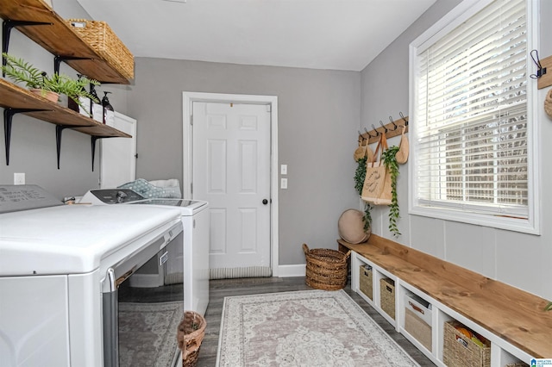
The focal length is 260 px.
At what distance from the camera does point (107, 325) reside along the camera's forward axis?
25.0 inches

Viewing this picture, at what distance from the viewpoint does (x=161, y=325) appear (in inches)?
42.3

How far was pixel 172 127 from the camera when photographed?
2785 millimetres

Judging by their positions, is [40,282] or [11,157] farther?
[11,157]

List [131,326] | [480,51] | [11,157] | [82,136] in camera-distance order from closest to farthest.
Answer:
[131,326]
[11,157]
[480,51]
[82,136]

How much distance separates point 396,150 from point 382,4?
3.70ft

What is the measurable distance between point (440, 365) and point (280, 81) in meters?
2.79

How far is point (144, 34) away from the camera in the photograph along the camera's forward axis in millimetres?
2314

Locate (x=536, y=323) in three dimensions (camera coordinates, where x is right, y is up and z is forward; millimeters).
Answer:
(1211, -651, 1207)

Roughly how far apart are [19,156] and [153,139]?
4.67ft

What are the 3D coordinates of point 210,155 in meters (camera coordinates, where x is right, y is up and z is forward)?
(-0.74, 0.31, 2.91)

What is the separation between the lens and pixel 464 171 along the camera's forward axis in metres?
1.71

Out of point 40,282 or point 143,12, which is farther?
point 143,12

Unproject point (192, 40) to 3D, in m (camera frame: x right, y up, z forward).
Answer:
(-0.78, 1.33, 2.42)

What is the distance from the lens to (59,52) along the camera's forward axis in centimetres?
163

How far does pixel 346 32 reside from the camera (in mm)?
2287

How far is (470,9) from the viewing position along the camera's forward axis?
161cm

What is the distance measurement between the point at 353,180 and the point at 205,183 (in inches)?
67.6

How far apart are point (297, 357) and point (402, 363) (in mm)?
629

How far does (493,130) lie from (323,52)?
68.1 inches

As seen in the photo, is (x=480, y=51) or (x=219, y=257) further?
(x=219, y=257)

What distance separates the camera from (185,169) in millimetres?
2797

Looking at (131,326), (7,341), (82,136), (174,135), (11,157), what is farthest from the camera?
(174,135)
